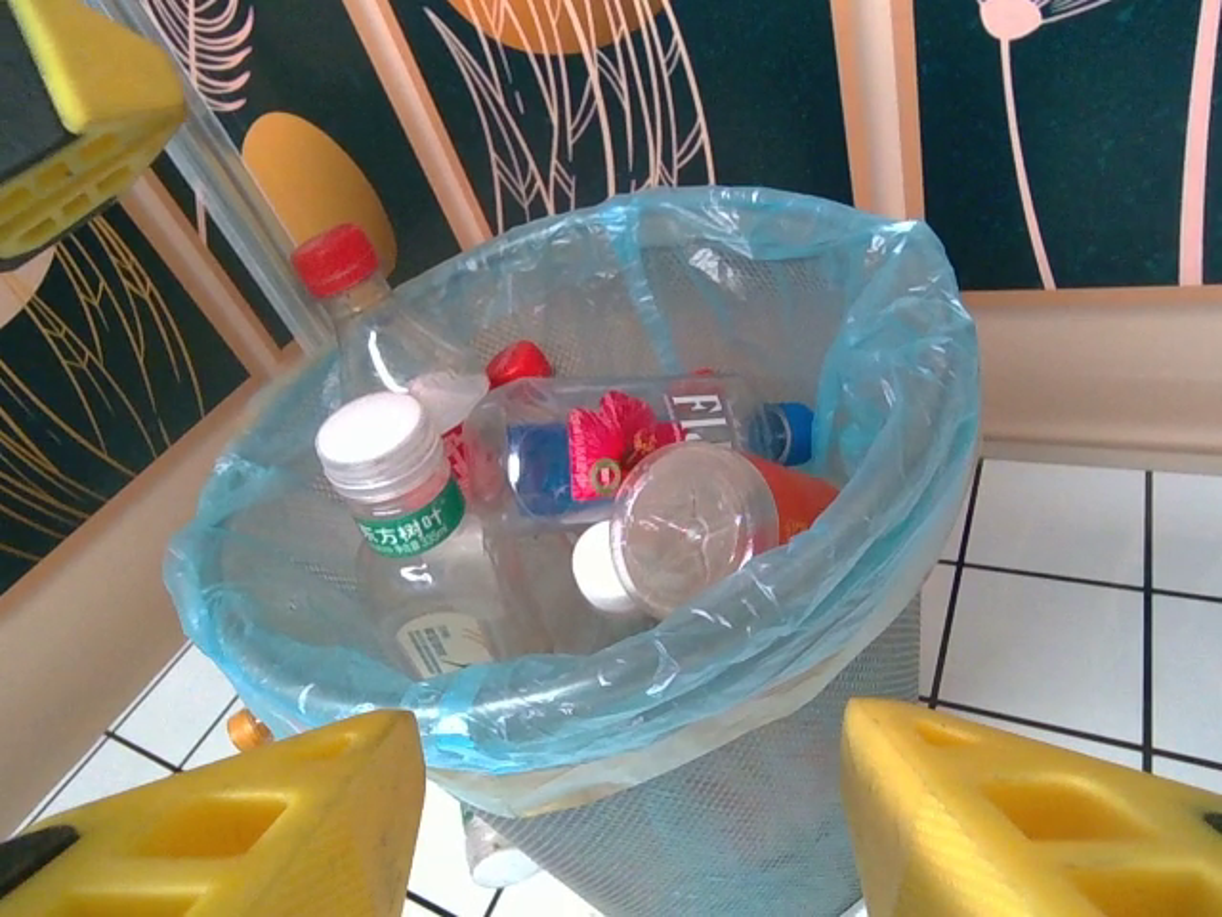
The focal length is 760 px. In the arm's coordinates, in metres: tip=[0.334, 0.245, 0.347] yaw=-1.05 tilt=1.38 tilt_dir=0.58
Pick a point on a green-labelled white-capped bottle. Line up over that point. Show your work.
Green-labelled white-capped bottle: pixel (396, 480)
Going straight down, the gripper lands: below the picture
Gap right in the picture ≈ -0.095 m
Gap up in the picture ≈ 0.147 m
Picture right, in the arm's axes = (cos(yaw), sin(yaw)) = (cos(-1.05), sin(-1.05)) = (0.498, -0.867)
Picture up, in the arm's axes = (-sin(yaw), cos(yaw)) = (0.867, 0.498)
Move = gap right · picture right + gap up · picture up = -0.095 · (0.498, -0.867) + 0.147 · (0.867, 0.498) = (0.080, 0.156) m
New position = tip + move = (0.334, 0.245) + (0.080, 0.156) = (0.414, 0.401) m
Length of the move = √(0.080² + 0.156²) = 0.175 m
Lined up before the move (within 0.02 m)? 0.175 ≥ 0.02, so no
